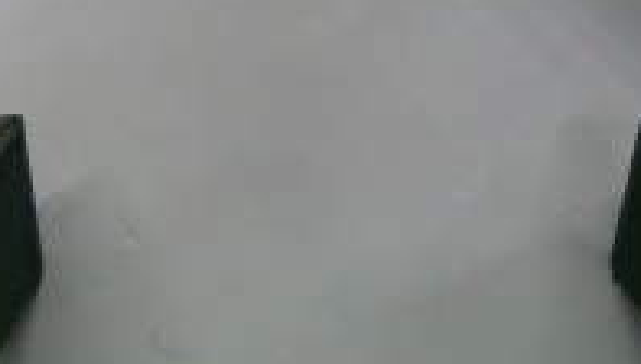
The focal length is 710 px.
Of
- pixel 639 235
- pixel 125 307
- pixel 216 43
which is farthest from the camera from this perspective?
pixel 216 43

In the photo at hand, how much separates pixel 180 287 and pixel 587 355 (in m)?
0.08

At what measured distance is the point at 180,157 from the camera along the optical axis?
143 millimetres

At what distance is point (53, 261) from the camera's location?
13.2 centimetres

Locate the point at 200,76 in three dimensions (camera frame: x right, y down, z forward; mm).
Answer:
(-26, -23, 150)

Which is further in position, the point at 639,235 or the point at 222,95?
the point at 222,95

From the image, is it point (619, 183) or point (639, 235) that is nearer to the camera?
point (639, 235)

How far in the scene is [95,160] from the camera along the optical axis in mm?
141

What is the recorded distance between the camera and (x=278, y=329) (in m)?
0.13

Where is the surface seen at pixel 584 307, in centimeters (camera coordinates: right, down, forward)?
(4.9, 2.3, 13.6)

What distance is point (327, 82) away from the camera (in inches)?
5.97

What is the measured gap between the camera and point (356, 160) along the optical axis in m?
0.14

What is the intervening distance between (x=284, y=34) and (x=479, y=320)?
0.07m

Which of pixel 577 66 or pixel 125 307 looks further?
pixel 577 66

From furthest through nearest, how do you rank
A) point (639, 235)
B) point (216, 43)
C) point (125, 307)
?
1. point (216, 43)
2. point (125, 307)
3. point (639, 235)

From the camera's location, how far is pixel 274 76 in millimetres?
152

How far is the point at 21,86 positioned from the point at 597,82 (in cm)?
12.4

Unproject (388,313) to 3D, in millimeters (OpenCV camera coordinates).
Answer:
(12, 24, 133)

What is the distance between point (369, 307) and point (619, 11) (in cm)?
9.2

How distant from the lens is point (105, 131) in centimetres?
14.4

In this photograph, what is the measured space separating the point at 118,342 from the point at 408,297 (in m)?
0.05

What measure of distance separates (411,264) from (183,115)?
56mm

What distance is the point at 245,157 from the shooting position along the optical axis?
14.3cm
